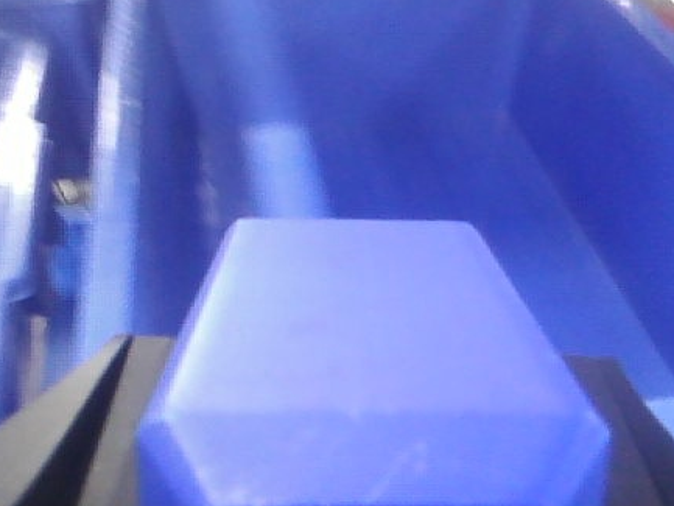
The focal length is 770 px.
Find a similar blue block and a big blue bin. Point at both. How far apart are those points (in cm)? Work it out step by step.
Similar blue block: pixel (372, 447), depth ≈ 7.0 cm
Big blue bin: pixel (400, 70), depth ≈ 68.7 cm
Difference across the image ≈ 17.4 cm
Depth difference = 68.7 - 7.0 = 61.7 cm
Distance = √(difference across the image² + depth difference²) = √(17.4² + 61.7²) = 64.1 cm
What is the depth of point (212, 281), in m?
0.105
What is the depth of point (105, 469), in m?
0.090
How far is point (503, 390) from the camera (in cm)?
7.8
